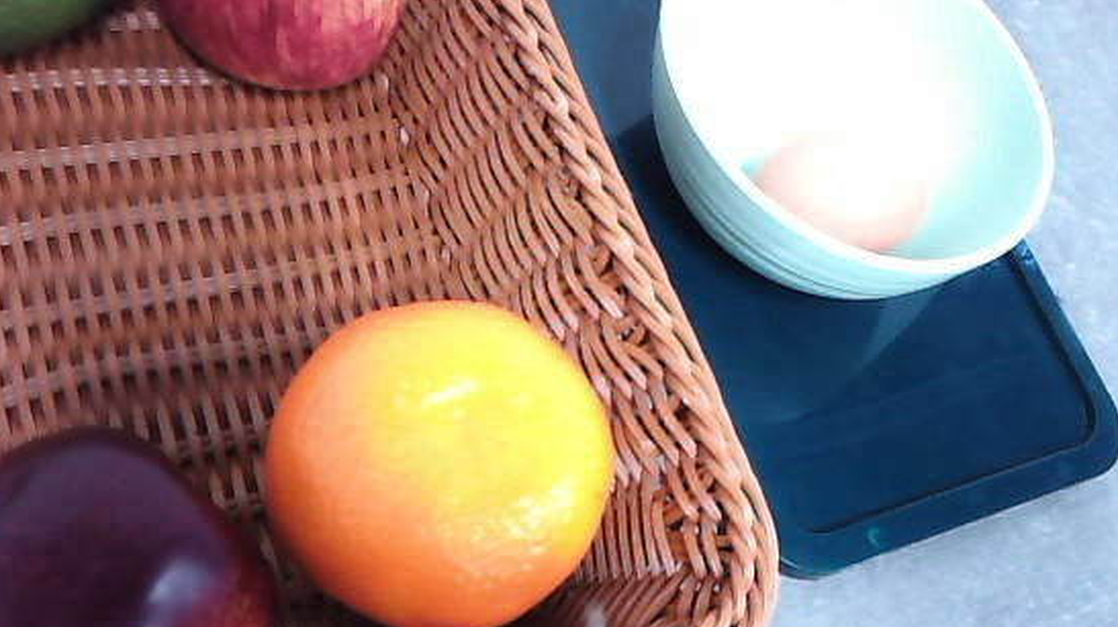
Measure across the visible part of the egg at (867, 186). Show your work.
Actual size ~ 5.7 cm
Opposite edges: (796, 139), (920, 222)
Size in pixels = sqrt((920 - 796)**2 + (222 - 139)**2) = 149 px
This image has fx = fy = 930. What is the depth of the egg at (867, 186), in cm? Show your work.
Distance = focal length * actual size / size in pixels = 930 * 5.7 / 149 = 35.6 cm
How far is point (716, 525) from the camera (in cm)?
21.9
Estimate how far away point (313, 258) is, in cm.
26.2
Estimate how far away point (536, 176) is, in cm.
25.1
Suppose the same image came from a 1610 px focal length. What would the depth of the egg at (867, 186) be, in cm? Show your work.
Distance = focal length * actual size / size in pixels = 1610 * 5.7 / 149 = 61.6 cm
